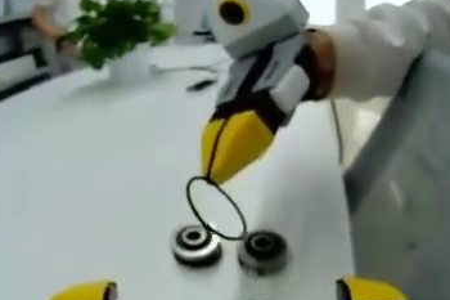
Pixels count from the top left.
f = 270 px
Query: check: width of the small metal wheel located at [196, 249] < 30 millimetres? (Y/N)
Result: N.
